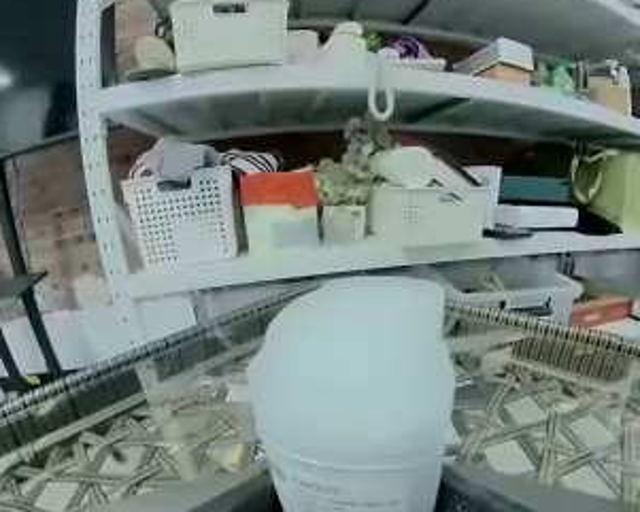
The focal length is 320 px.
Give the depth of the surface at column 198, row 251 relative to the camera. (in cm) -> 74.9 cm
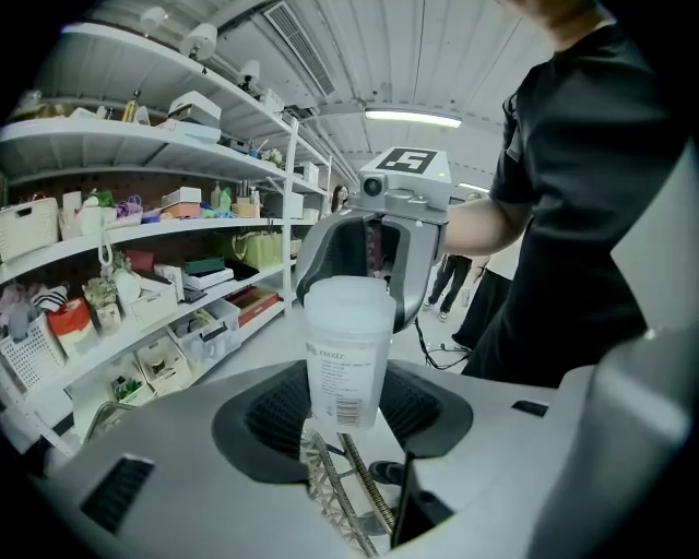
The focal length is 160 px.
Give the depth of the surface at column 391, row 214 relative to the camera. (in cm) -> 13.9 cm
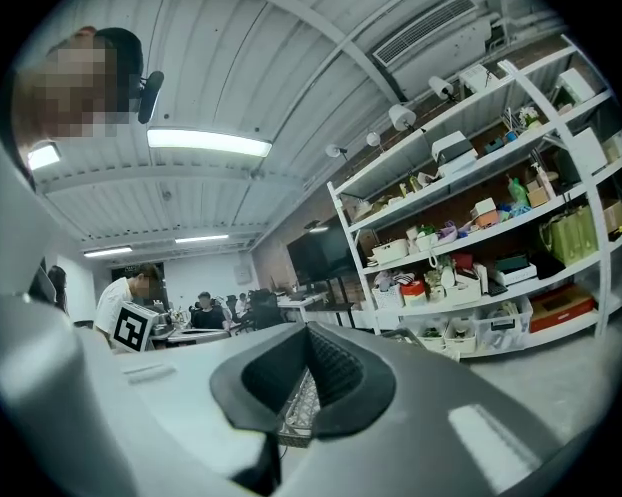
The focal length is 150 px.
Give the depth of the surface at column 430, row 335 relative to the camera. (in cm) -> 104.3 cm
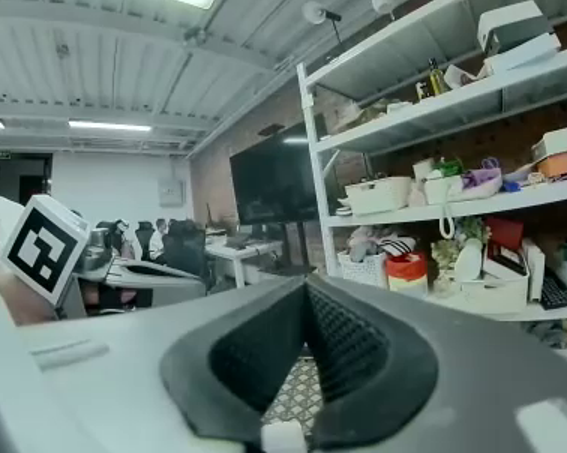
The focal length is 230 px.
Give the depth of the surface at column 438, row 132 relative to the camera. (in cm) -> 110.7 cm
